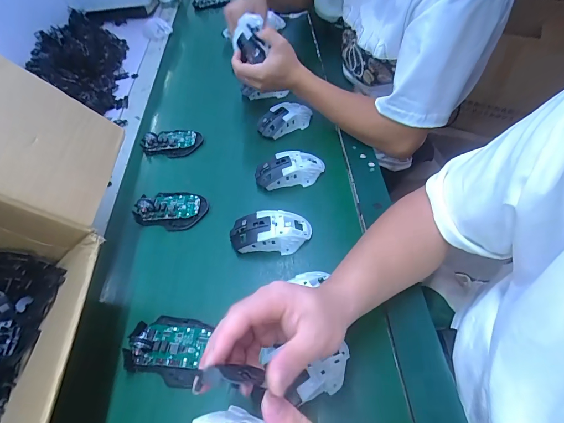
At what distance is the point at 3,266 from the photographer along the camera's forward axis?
376 mm

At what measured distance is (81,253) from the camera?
0.36 m

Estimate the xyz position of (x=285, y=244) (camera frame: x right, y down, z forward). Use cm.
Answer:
(0.5, 4.8, 46.8)

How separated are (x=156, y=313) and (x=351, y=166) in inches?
15.00

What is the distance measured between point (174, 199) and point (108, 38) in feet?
2.14

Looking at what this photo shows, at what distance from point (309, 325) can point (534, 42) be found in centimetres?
131.2

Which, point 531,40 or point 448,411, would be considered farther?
point 531,40

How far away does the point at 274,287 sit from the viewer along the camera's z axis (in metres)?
0.29

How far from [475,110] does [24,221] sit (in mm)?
1305

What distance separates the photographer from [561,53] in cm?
112.6

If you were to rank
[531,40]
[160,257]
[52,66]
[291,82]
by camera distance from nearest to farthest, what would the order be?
[160,257], [291,82], [52,66], [531,40]

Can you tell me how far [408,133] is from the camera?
1.724 feet

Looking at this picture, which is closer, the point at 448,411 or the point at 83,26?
the point at 448,411

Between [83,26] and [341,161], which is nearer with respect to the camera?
[341,161]

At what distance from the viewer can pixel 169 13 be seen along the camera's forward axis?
105.1 cm

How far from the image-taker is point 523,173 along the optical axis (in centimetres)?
26.8

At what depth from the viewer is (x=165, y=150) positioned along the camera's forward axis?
2.051 feet

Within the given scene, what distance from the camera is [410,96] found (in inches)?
19.05

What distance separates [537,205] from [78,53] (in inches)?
36.95

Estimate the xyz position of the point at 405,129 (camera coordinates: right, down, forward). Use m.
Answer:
(0.196, -0.131, 0.523)

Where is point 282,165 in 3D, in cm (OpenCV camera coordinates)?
(0.1, -7.5, 53.4)

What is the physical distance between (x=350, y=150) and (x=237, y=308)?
16.05 inches

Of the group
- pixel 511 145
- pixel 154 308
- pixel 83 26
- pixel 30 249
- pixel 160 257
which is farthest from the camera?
pixel 83 26
